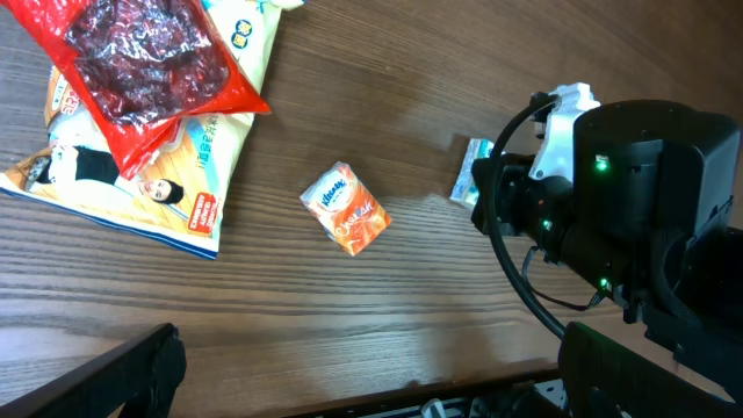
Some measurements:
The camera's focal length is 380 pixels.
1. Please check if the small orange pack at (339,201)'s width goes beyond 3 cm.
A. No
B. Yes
B
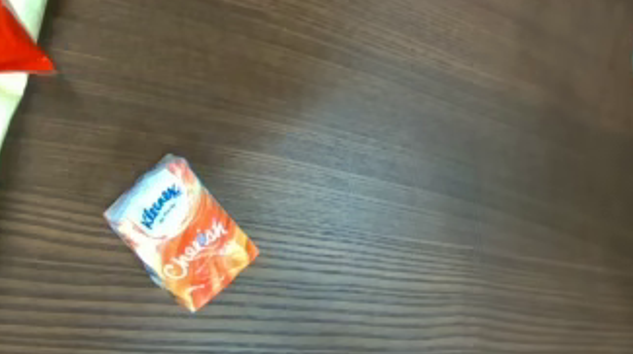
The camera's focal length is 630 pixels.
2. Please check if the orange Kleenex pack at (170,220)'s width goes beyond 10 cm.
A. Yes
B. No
B
